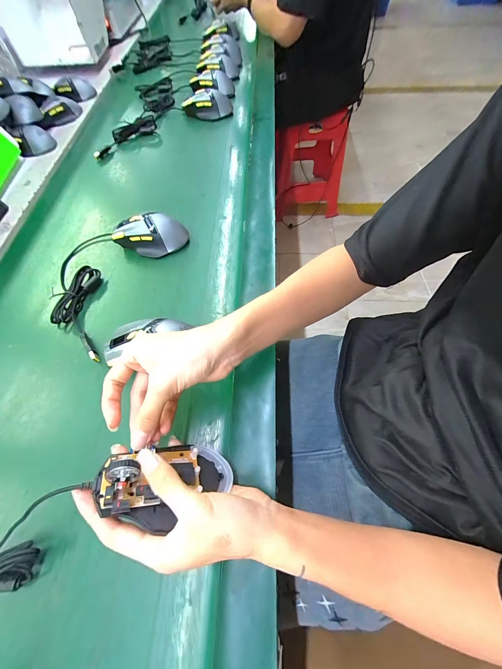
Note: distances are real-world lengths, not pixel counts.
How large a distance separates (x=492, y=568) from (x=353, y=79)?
1.447 metres

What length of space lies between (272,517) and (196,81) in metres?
0.890

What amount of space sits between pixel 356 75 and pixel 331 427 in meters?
1.322

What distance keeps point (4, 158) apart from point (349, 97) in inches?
49.89

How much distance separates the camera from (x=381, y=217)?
0.995ft

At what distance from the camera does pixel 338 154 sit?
1224 mm

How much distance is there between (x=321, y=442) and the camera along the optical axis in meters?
0.380

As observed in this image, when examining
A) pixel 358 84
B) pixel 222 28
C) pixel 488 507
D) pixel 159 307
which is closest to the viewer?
pixel 488 507

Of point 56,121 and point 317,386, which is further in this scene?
point 56,121

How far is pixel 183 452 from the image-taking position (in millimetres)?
260

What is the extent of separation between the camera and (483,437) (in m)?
0.251

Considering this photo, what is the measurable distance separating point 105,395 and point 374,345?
33.7 cm

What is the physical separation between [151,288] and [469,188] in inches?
15.20

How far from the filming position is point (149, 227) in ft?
1.312

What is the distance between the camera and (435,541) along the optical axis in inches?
9.93

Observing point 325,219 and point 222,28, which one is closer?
point 222,28

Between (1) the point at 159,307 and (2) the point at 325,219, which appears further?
(2) the point at 325,219

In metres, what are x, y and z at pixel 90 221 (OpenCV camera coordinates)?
(-0.279, -0.196, 0.467)

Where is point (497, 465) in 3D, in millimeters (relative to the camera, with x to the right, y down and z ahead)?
(223, 119, 243)

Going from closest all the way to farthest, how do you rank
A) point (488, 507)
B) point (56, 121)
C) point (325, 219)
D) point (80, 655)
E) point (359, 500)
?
point (80, 655)
point (488, 507)
point (359, 500)
point (56, 121)
point (325, 219)

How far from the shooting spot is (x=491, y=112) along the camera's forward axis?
7.77 inches

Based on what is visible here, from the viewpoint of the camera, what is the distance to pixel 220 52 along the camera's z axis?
0.710 meters

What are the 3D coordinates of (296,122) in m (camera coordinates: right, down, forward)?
(0.191, -0.894, 1.132)
